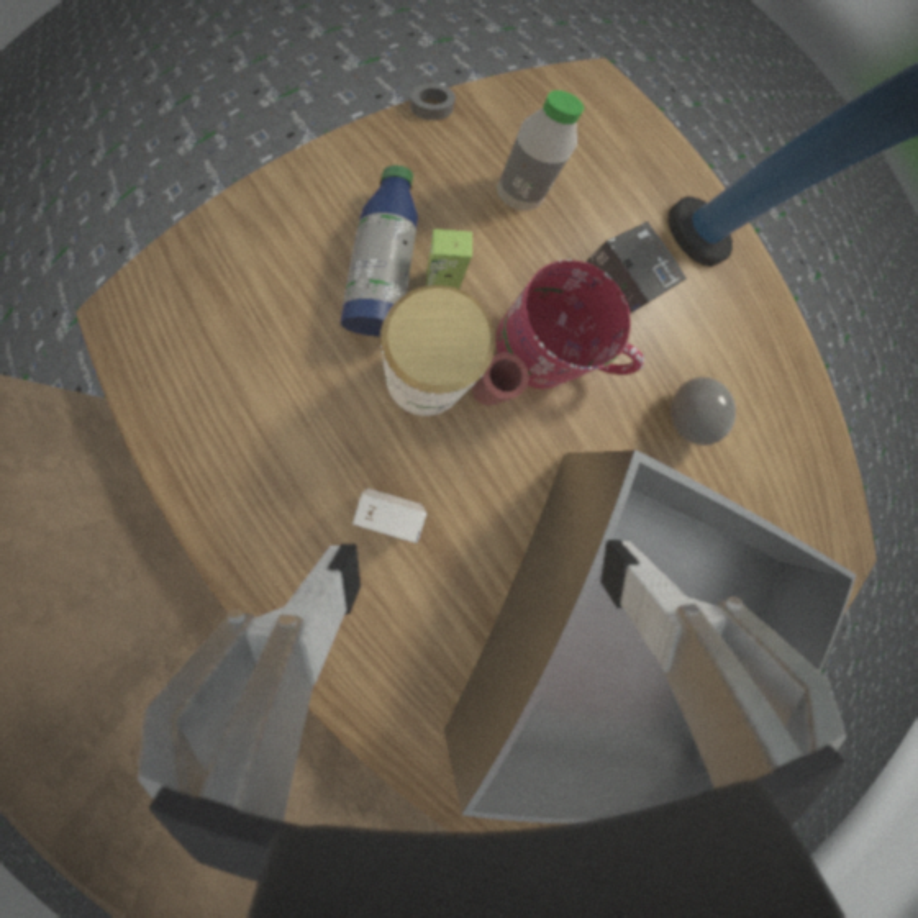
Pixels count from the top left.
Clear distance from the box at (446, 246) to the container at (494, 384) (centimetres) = 7.4
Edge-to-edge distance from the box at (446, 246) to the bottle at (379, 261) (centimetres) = 1.4
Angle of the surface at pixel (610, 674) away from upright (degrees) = 90
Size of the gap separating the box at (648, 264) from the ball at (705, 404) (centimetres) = 8.2
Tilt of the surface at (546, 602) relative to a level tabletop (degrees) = 90
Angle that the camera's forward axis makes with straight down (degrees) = 8
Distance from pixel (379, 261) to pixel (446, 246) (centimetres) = 5.5
